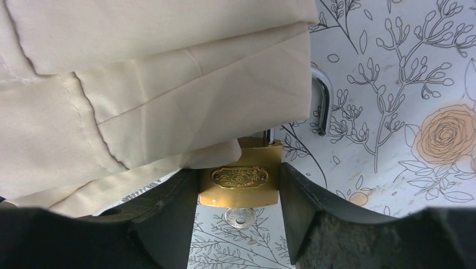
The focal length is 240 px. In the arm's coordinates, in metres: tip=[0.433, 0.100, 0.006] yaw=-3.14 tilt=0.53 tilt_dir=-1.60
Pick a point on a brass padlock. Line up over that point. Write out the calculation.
Brass padlock: pixel (240, 184)
Going straight down, the gripper lands at: (239, 166)
Gap right in the image ≈ 0.000 m
Gap up in the image ≈ -0.005 m
Image right, in the arm's axes = (cos(yaw), sin(yaw)) = (cos(-3.14), sin(-3.14)) = (-1.000, -0.002)
Image up, in the arm's axes = (-sin(yaw), cos(yaw)) = (0.002, -1.000)
Move = gap right * image right + gap up * image up = 0.000 * (-1.000, -0.002) + (-0.005) * (0.002, -1.000) = (0.000, 0.005) m
Goal = tip + move = (0.433, 0.100) + (0.000, 0.005) = (0.433, 0.105) m
Length of the move = sqrt(0.000^2 + 0.005^2) = 0.005 m
Already lined up (within 0.02 m)? 0.005 < 0.02, so yes
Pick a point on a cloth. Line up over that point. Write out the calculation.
Cloth: pixel (149, 79)
Going straight down, the gripper lands at: (239, 166)
Gap right in the image ≈ -0.034 m
Gap up in the image ≈ 0.058 m
Image right, in the arm's axes = (cos(yaw), sin(yaw)) = (cos(-3.14), sin(-3.14)) = (-1.000, -0.002)
Image up, in the arm's axes = (-sin(yaw), cos(yaw)) = (0.002, -1.000)
Move = gap right * image right + gap up * image up = -0.034 * (-1.000, -0.002) + 0.058 * (0.002, -1.000) = (0.034, -0.058) m
Goal = tip + move = (0.433, 0.100) + (0.034, -0.058) = (0.467, 0.042) m
Length of the move = sqrt(0.034^2 + (-0.058)^2) = 0.067 m
Already lined up (within 0.02 m)? 0.067 >= 0.02, so no
